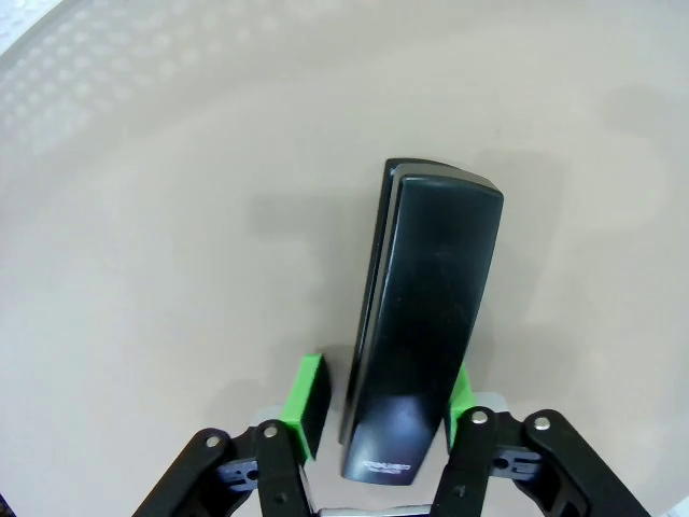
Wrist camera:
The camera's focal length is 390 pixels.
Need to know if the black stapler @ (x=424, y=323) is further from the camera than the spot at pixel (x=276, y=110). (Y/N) N
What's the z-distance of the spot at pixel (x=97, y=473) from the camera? The camera is 18.1 centimetres from the spot at pixel (x=97, y=473).
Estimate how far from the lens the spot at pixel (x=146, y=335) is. Around 16.2 centimetres.
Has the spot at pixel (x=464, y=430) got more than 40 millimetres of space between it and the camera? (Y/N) Y
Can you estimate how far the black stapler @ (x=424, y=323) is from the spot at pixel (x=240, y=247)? Estimated: 8.3 centimetres.
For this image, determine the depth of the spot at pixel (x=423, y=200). About 9.5 centimetres.
